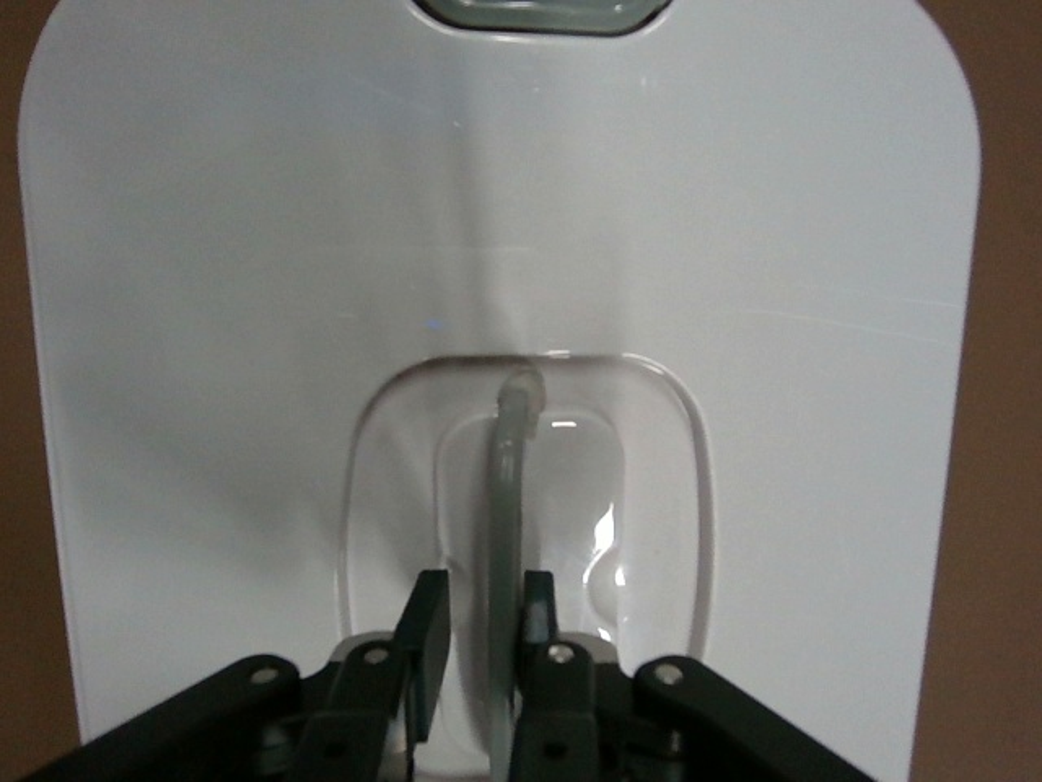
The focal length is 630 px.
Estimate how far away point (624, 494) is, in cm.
19.0
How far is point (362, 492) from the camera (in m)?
0.18
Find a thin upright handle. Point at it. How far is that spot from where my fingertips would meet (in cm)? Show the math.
Where the fingertips would meet: pixel (486, 636), depth ≈ 16.4 cm
Thin upright handle: pixel (505, 489), depth ≈ 17.4 cm
Forward = object depth - fingertip depth = 17.4 - 16.4 = 1.0 cm
Right of the fingertips ≈ 0.5 cm
Down from the fingertips ≈ -3.7 cm
Straight-line distance = sqrt(forward^2 + right^2 + down^2) = sqrt(1.0^2 + 0.5^2 + (-3.7)^2) = 3.9 cm
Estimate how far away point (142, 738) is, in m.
0.10
